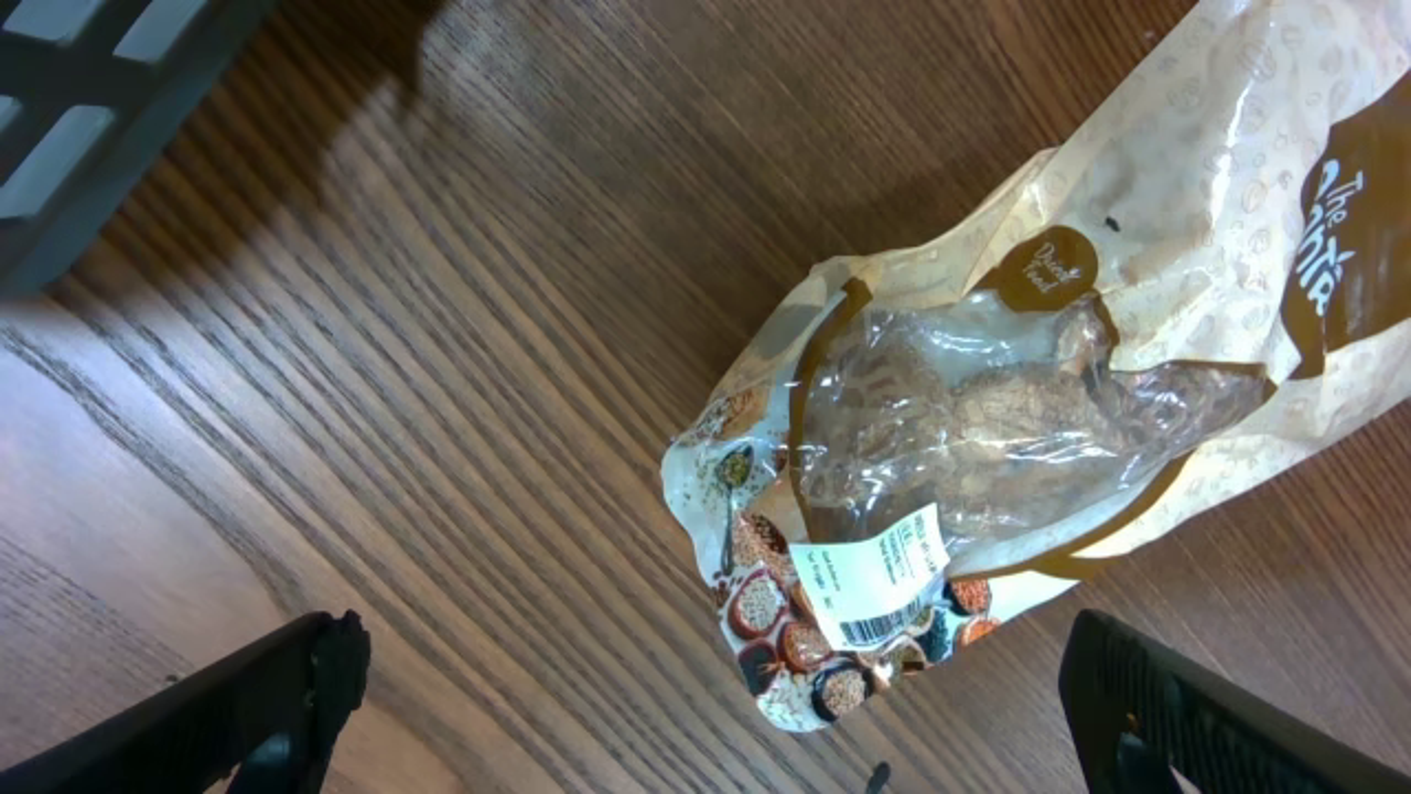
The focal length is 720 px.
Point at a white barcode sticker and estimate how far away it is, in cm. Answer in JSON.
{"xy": [865, 576], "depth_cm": 18.1}
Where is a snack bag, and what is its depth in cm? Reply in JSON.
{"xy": [1017, 387], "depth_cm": 16.7}
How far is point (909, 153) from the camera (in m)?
0.184
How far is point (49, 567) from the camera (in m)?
0.190
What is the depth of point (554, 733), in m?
0.216
